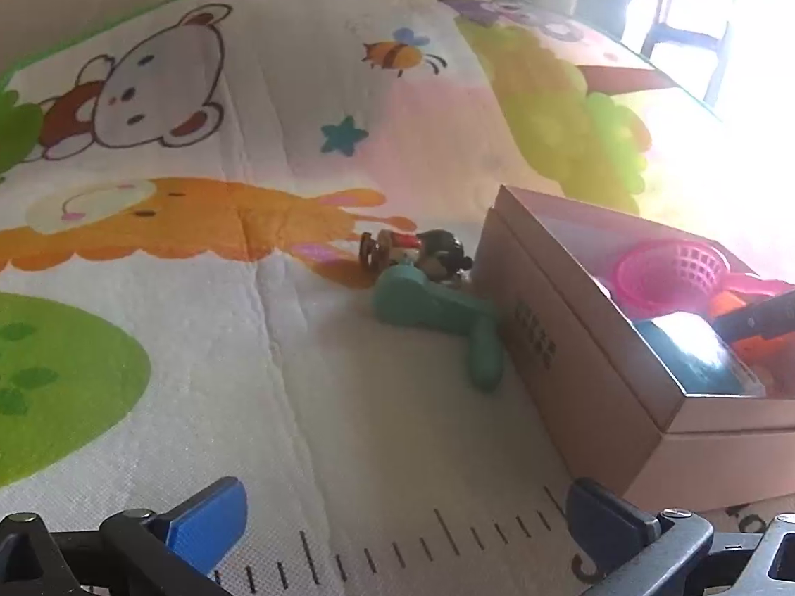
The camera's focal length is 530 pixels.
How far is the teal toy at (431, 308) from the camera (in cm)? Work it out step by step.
Real span ≈ 7.5 cm
Opposite edges: (380, 273), (503, 358)
Span in the image = √((503 − 380)² + (358 − 273)²) = 150 px
Depth = focal length × real span ÷ span in the image = 530 × 7.5 ÷ 150 = 26.5 cm
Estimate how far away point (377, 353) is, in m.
0.254
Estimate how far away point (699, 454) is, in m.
0.174
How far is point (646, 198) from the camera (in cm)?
45.3
